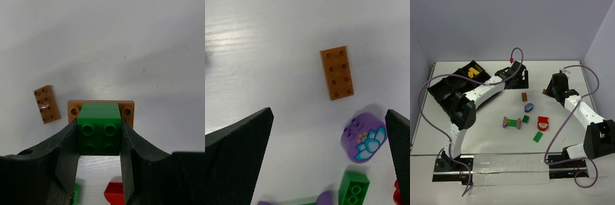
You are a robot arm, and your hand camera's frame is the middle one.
Estimate how far from the lens the orange brick at x=337, y=72 is. (Unit: cm) Answer in JSON. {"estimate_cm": 26.2}
Would a 6 centimetres slot accommodate the orange brick at x=337, y=72 widthwise? Answer in JSON. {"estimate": true}
how long the orange brick at x=337, y=72 is? (Unit: cm) Answer in JSON. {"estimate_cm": 6.2}
